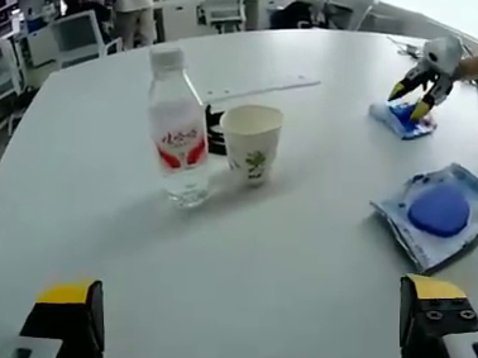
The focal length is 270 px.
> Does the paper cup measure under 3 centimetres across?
No.
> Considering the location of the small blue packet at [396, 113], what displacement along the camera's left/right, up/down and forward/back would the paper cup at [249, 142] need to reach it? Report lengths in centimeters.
27.7 to the right, 7.5 up, 15.1 forward
